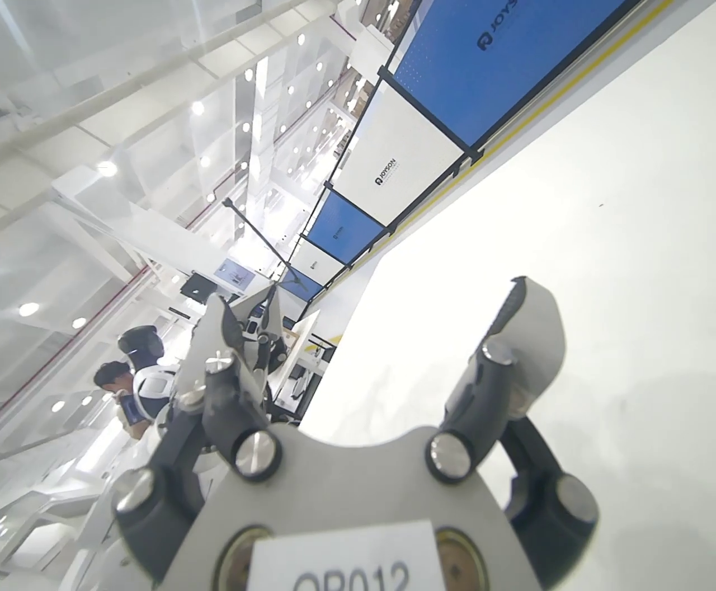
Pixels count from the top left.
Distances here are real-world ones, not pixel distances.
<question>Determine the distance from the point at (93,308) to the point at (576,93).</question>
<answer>About 8.83m apart.</answer>
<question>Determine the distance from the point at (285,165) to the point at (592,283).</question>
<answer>About 7.70m apart.</answer>
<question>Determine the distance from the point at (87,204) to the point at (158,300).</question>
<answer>About 2.72m apart.</answer>
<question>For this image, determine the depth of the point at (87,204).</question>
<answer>It's 4.38m away.</answer>
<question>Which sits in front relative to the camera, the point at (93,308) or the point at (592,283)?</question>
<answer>It looks like the point at (592,283) is nearer.</answer>
